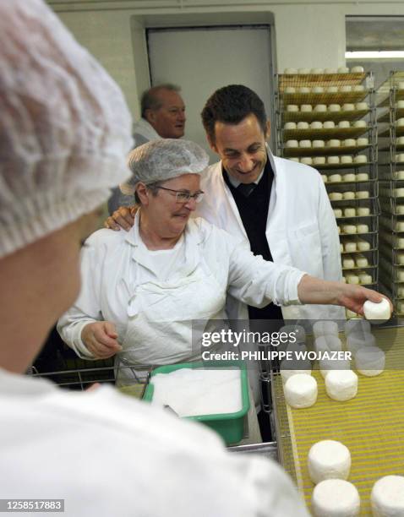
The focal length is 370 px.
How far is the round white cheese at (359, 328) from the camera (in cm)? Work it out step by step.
Endpoints: (344, 327), (370, 327)
Real span ≈ 8.5 cm
Span in pixels = 370 - 344 = 26 px
Depth = focal length · real span / span in pixels = 370 · 8.5 / 26 = 121.0 cm
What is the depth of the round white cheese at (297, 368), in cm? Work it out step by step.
Endpoints: (279, 372), (311, 372)
Real span ≈ 9.4 cm
Span in pixels = 311 - 279 = 32 px
Depth = focal length · real span / span in pixels = 370 · 9.4 / 32 = 108.7 cm
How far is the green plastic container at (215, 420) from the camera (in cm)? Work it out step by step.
Endpoints: (142, 398), (249, 398)
Real span ≈ 24.8 cm
Span in pixels = 249 - 142 = 107 px
Depth = focal length · real span / span in pixels = 370 · 24.8 / 107 = 85.8 cm
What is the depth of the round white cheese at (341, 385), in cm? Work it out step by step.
Endpoints: (324, 384), (358, 384)
Real span ≈ 8.8 cm
Span in pixels = 358 - 324 = 34 px
Depth = focal length · real span / span in pixels = 370 · 8.8 / 34 = 95.8 cm
